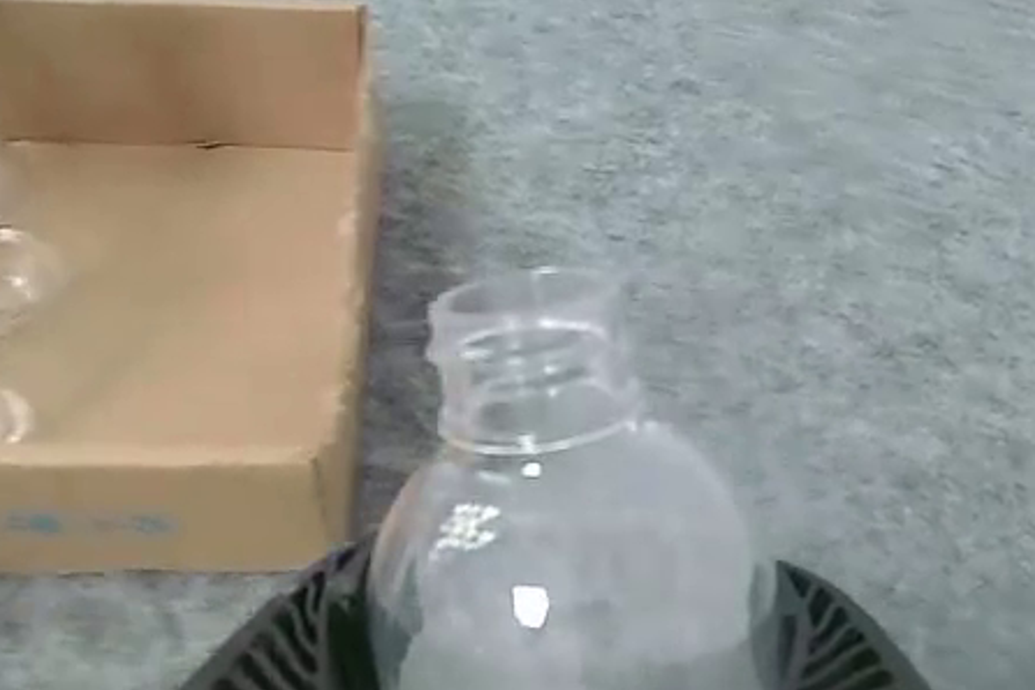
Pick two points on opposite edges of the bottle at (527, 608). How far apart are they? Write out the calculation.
Physical size ≈ 4.5 cm
Opposite edges: (371, 608), (772, 608)
Apparent size = 772 - 371 = 401 px
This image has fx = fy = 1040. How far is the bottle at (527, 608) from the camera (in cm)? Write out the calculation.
Distance from the camera = focal length * physical size / apparent size = 1040 * 4.5 / 401 = 11.7 cm
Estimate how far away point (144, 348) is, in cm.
28.7
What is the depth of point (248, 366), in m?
0.284
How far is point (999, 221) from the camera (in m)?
0.327
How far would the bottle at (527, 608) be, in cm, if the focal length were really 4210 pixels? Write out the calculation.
Distance from the camera = focal length * physical size / apparent size = 4210 * 4.5 / 401 = 47.2 cm
